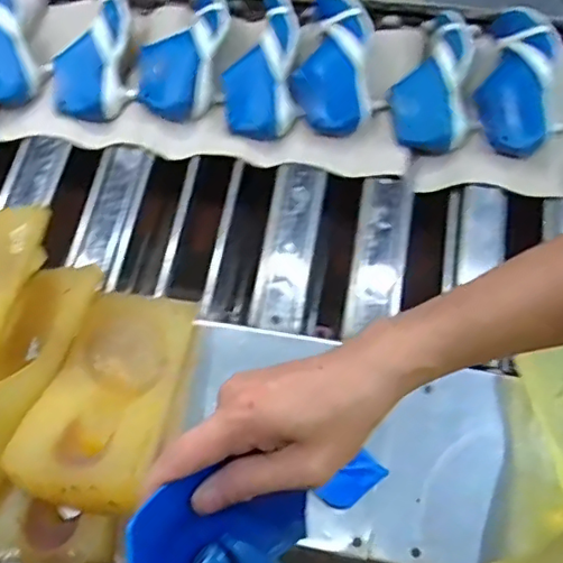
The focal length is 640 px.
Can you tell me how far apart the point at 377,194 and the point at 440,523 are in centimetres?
45.1

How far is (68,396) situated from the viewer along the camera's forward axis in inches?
25.67

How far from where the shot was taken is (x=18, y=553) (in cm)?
58.3

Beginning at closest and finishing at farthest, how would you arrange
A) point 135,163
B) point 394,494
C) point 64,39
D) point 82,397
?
1. point 82,397
2. point 394,494
3. point 135,163
4. point 64,39

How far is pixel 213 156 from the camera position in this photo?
0.97m

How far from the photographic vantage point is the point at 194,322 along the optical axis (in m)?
0.78

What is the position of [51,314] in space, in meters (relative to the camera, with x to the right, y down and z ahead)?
(-0.268, 0.039, 0.726)

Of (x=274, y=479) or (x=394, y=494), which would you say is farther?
(x=394, y=494)

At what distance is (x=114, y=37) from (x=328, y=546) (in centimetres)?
76.9

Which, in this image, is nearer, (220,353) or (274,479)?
(274,479)

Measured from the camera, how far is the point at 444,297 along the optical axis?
396 mm

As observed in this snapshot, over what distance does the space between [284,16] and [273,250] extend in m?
0.34

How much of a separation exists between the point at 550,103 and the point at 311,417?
813 millimetres

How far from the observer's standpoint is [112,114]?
3.161 feet

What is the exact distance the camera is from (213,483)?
334mm

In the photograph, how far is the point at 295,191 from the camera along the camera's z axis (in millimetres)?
930

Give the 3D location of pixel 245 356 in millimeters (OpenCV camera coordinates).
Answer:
(-45, 91, 766)

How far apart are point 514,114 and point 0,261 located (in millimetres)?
690

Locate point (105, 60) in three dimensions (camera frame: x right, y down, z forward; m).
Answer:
(-0.260, -0.321, 0.960)

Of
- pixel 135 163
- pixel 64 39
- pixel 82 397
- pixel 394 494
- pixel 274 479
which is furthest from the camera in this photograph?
pixel 64 39

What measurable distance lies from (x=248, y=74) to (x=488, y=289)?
0.67 metres

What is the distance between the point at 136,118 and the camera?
964 millimetres
